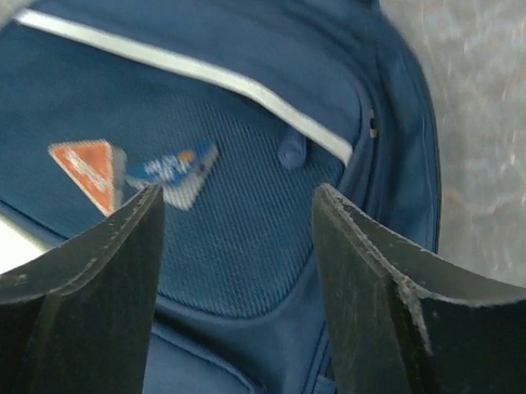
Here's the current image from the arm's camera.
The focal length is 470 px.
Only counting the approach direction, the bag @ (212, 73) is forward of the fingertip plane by 108 mm.
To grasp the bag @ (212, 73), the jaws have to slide left.
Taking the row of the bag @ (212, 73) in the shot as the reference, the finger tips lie below it.
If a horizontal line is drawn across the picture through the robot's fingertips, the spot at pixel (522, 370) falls below it.
